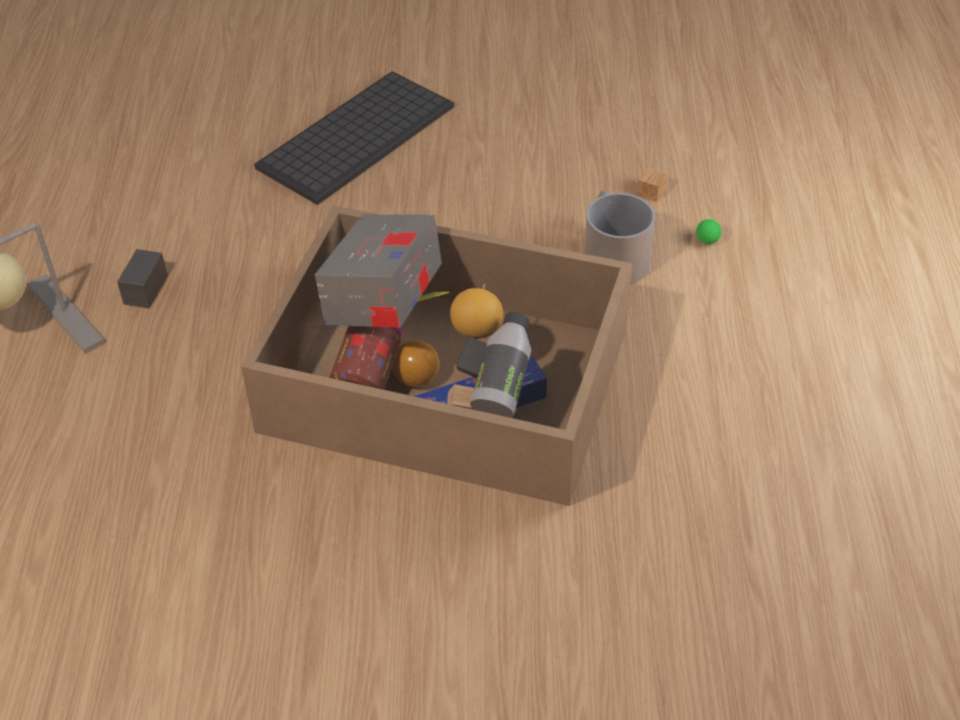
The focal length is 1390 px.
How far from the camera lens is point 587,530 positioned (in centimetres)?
160.4

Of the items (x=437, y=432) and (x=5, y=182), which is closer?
(x=437, y=432)

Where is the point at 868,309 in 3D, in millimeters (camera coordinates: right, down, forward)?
(516, -67, 1844)

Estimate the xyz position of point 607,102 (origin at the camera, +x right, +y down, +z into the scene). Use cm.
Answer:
(19.9, -40.1, 216.2)

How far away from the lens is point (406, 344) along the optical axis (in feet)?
5.669

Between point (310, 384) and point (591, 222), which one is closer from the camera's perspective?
point (310, 384)

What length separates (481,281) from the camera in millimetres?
1820

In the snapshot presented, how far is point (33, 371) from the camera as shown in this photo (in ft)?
5.860

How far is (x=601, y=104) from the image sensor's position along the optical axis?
7.083 feet

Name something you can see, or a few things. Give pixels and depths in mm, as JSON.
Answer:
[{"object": "jar", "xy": [367, 355], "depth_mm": 1674}, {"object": "block", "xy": [652, 185], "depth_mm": 1980}]

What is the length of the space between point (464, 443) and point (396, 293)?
0.193m

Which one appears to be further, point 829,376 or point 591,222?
point 591,222

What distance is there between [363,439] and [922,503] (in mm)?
661

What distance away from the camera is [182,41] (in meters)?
2.291

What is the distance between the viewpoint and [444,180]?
2.038 metres

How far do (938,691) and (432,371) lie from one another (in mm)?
689

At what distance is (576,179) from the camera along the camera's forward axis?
2.035 m

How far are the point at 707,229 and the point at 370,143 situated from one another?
52.5cm
